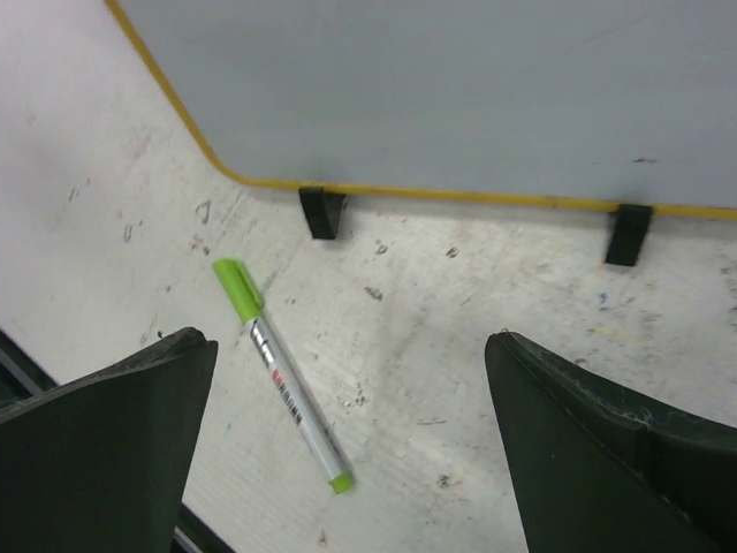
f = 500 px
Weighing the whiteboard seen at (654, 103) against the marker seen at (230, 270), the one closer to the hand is the whiteboard.
